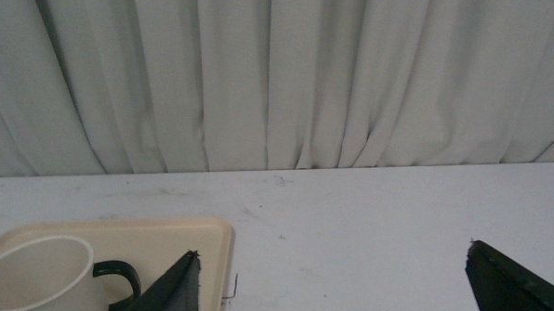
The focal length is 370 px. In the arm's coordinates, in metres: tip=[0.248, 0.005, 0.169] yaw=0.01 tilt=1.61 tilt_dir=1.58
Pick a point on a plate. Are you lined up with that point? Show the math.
Plate: pixel (207, 250)
Spot straight below the gripper: below the picture
Error right in the picture ≈ -0.116 m
Error up in the picture ≈ 0.297 m
Picture right, in the arm's axes = (cos(yaw), sin(yaw)) = (cos(0.01), sin(0.01)) = (1.000, 0.010)
Picture up, in the arm's axes = (-sin(yaw), cos(yaw)) = (-0.010, 1.000)
Move = error right × picture right + error up × picture up = -0.116 × (1.000, 0.010) + 0.297 × (-0.010, 1.000) = (-0.119, 0.296) m
Target = tip + move = (0.248, 0.005) + (-0.119, 0.296) = (0.129, 0.301) m
Length of the move = √((-0.119)² + 0.296²) = 0.319 m
Lined up (within 0.02 m)? 0.319 ≥ 0.02, so no
